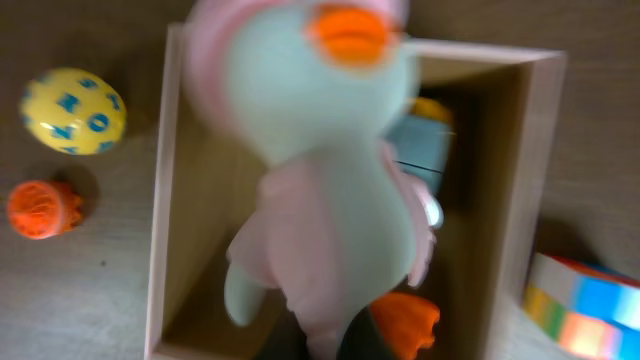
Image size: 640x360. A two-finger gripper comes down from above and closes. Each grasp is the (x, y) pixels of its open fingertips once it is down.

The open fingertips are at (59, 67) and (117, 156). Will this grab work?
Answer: Yes

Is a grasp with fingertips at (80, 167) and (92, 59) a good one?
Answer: Yes

